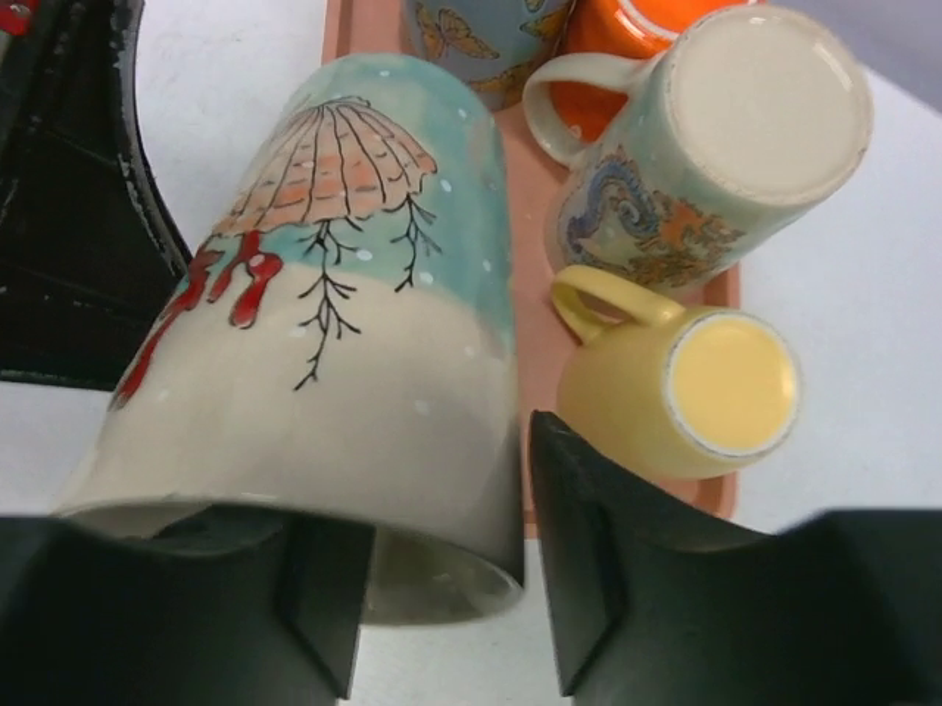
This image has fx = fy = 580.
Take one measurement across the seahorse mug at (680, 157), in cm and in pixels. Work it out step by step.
Actual size ~ 12.8 cm
Edge pixels: (562, 192), (871, 101)
Size in pixels = sqrt((871 - 562)**2 + (192 - 101)**2) = 322 px
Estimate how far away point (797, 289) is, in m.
0.35
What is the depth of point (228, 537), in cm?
6.9
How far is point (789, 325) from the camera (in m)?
0.35
